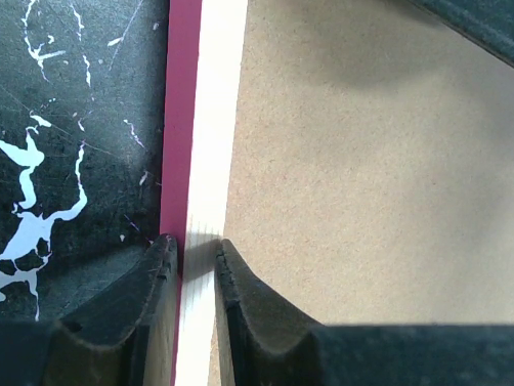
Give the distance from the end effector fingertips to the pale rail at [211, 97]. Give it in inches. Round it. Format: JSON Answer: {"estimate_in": 2}
